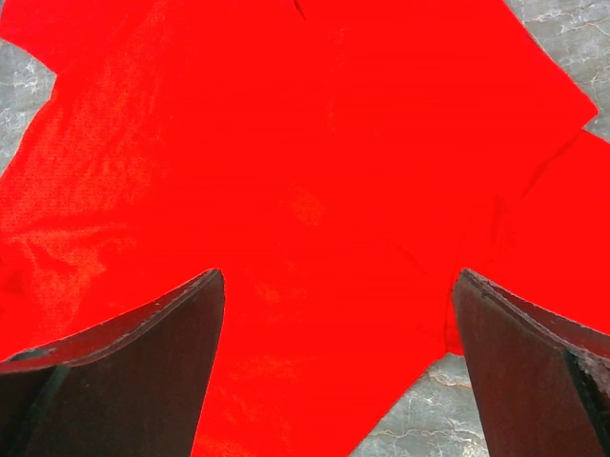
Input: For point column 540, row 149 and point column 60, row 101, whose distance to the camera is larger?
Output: point column 60, row 101
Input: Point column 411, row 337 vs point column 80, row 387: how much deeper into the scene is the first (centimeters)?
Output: by 21.0 cm
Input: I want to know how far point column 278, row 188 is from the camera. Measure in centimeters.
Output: It's roughly 34.4 cm from the lens.
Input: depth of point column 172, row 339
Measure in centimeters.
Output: Point column 172, row 339 sits about 10.6 cm away.
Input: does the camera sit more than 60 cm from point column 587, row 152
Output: no
